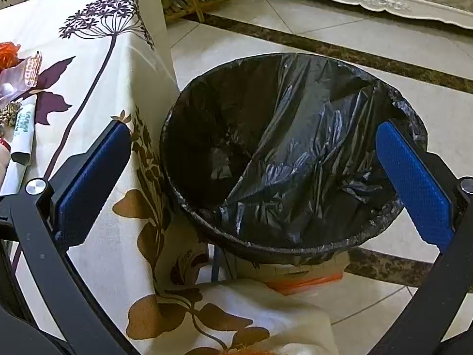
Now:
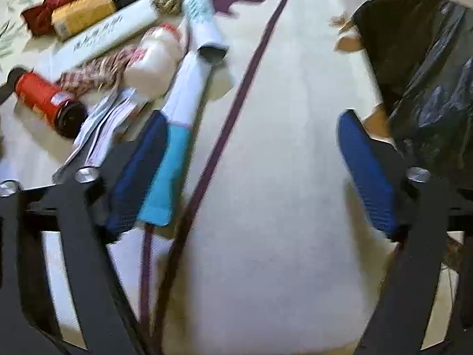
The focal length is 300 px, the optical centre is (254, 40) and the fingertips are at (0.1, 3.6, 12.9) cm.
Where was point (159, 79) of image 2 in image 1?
out of view
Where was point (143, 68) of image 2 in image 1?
out of view
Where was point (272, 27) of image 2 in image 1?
[68, 131]
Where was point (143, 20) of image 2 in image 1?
out of view
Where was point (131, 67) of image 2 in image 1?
out of view
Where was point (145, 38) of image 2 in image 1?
out of view
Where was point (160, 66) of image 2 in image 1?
out of view
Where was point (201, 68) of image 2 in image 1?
[18, 168]
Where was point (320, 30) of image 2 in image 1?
[100, 129]
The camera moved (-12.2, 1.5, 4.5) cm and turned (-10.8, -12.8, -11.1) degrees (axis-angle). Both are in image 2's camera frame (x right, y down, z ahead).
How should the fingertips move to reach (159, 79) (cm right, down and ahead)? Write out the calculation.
In image 1: out of view, so can't triangulate
Estimated depth ≈ 15.0 cm
Right of the camera ≈ -4.9 cm
Down from the camera ≈ 2.1 cm
Offset = (right, down, depth) - fingertips = (-4.9, 2.1, 15.0) - (0.1, 3.6, 12.9) = (-5.0, -1.5, 2.1) cm
Would the fingertips close on that exact spot? no
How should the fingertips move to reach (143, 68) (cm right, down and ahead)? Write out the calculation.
In image 1: out of view, so can't triangulate
Estimated depth ≈ 14.6 cm
Right of the camera ≈ -5.7 cm
Down from the camera ≈ 1.5 cm
Offset = (right, down, depth) - fingertips = (-5.7, 1.5, 14.6) - (0.1, 3.6, 12.9) = (-5.8, -2.1, 1.7) cm
Would the fingertips close on that exact spot? no
